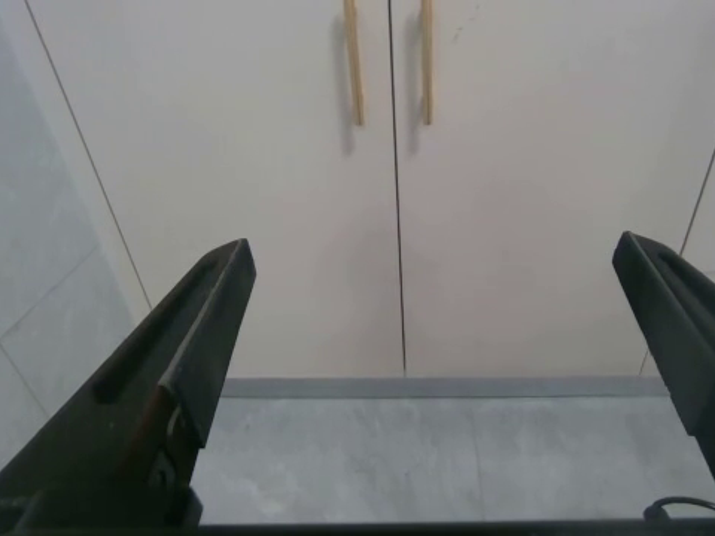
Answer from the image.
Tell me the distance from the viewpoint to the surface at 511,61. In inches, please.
20.7 in
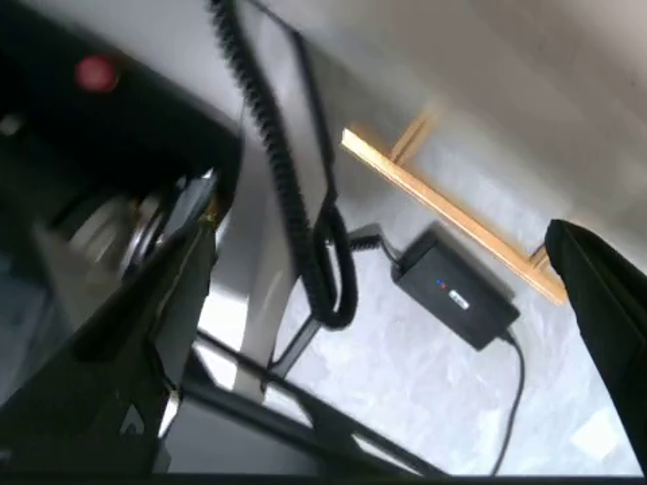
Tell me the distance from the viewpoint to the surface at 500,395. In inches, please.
32.8 in
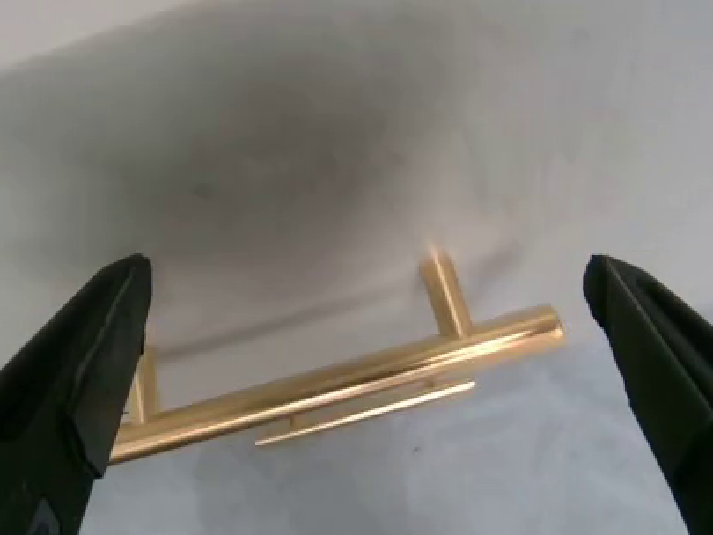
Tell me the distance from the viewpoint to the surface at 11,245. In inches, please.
5.1 in
